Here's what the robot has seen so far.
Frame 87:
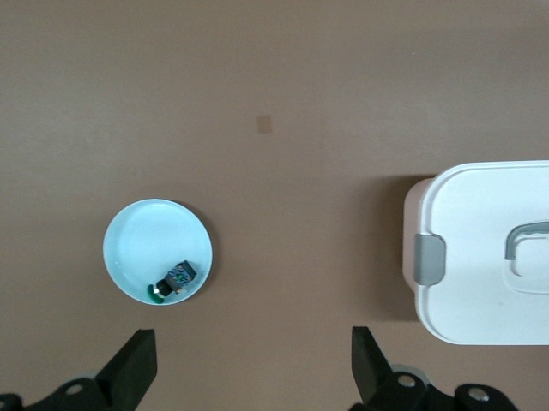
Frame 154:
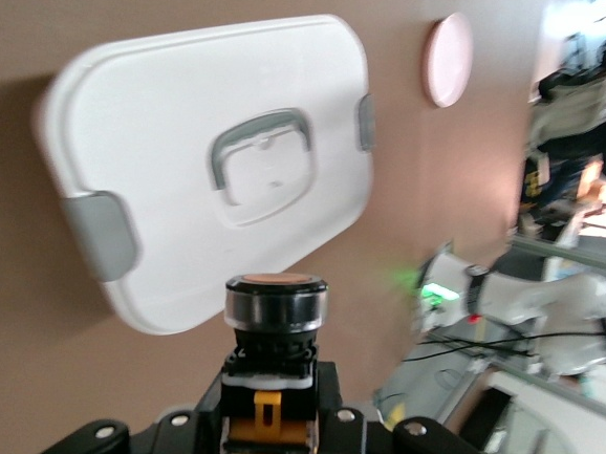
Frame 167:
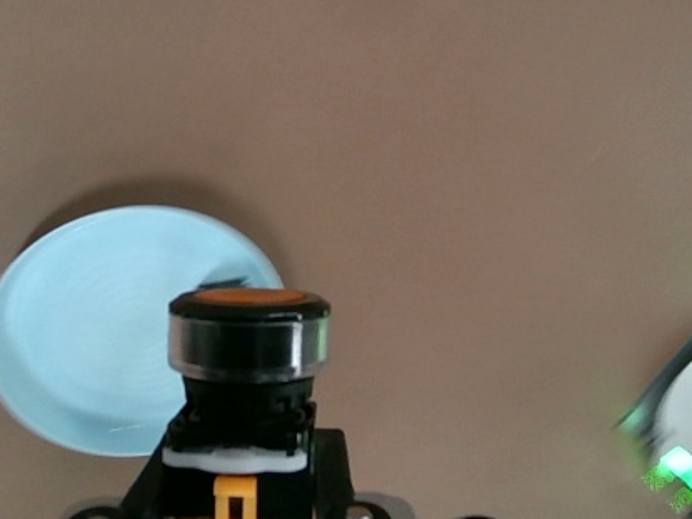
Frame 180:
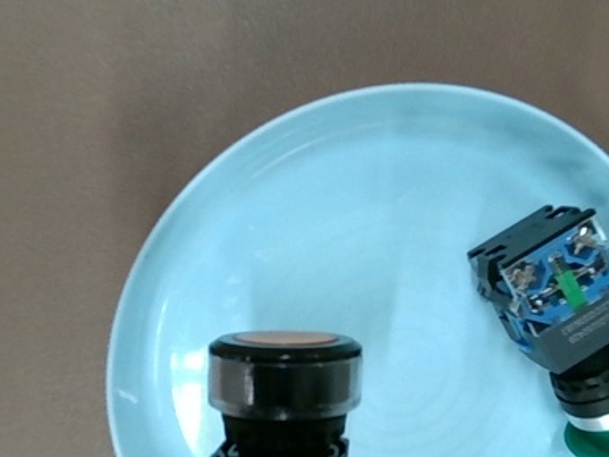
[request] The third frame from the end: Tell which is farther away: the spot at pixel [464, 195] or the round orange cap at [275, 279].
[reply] the spot at pixel [464, 195]
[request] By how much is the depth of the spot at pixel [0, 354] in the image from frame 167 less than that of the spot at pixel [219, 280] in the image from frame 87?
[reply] 7.9 inches
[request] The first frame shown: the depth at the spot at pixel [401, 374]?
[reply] 4.2 inches
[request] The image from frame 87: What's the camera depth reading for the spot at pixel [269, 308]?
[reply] 23.0 inches
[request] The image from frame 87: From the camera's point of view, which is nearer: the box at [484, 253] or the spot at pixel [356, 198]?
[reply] the box at [484, 253]
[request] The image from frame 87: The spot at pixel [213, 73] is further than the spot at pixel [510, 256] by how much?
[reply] 5.1 inches
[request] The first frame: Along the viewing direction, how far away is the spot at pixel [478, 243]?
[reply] 16.1 inches
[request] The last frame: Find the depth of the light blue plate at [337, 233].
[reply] 7.7 inches
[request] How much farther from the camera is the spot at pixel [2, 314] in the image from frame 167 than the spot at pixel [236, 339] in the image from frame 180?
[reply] 8.8 inches
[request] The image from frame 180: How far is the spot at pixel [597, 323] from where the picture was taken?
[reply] 6.8 inches
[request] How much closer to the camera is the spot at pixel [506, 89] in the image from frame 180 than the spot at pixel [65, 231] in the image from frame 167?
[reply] 6.4 inches
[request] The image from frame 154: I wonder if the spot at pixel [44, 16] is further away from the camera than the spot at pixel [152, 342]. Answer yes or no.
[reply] no
